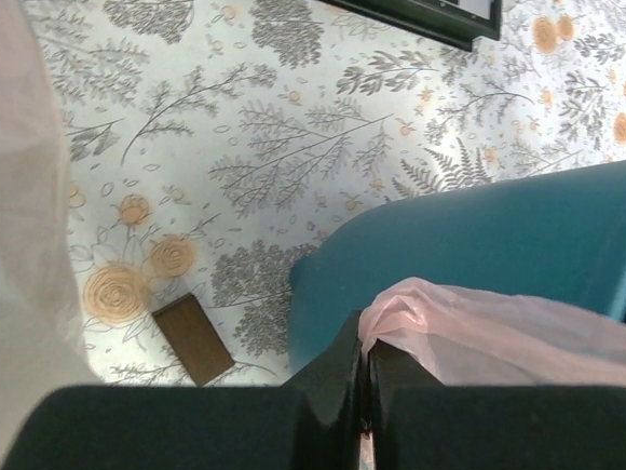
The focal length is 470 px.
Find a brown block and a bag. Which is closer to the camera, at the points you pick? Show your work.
Brown block: pixel (182, 321), depth ≈ 31.1 cm
Bag: pixel (485, 337), depth ≈ 12.6 cm
Compare the depths: 12.6 < 31.1
Closer: bag
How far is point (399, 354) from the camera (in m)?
0.104
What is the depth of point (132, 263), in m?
0.305
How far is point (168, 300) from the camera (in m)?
0.319
